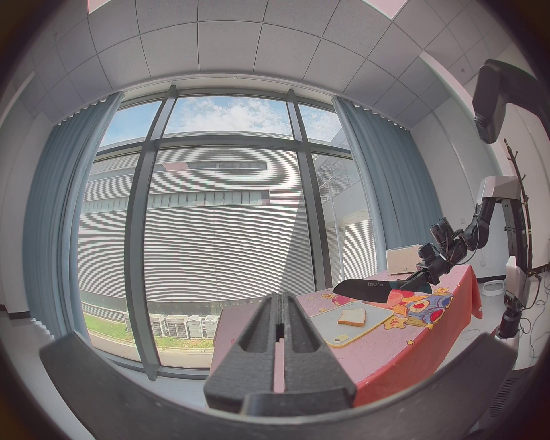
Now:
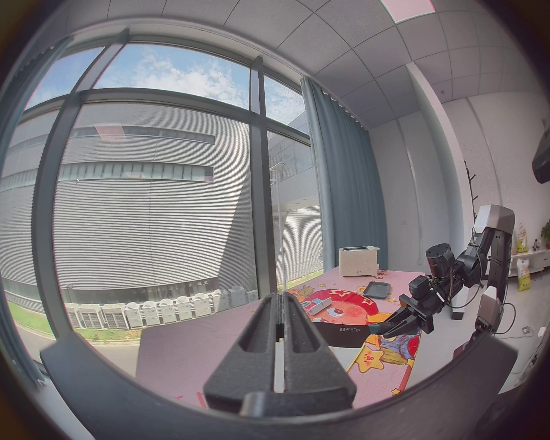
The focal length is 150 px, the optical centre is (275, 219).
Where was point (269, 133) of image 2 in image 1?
[313, 155]
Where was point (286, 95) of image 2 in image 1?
[322, 117]
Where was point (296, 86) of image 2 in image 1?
[329, 107]
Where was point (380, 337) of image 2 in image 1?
[408, 309]
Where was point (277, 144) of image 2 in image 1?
[322, 163]
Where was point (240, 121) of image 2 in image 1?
[285, 150]
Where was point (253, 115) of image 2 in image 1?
[297, 142]
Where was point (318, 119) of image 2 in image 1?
[355, 133]
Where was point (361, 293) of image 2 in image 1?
hidden
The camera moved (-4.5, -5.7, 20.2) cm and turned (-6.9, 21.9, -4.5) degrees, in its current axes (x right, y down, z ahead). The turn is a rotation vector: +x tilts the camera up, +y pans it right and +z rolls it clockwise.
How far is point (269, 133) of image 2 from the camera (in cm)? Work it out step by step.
Same point in image 1: (313, 155)
Lens distortion: too large to triangulate
Depth by eye ≈ 122.7 cm
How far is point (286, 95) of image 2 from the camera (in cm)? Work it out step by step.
Same point in image 1: (322, 117)
Lens distortion: too large to triangulate
Depth by eye ≈ 141.2 cm
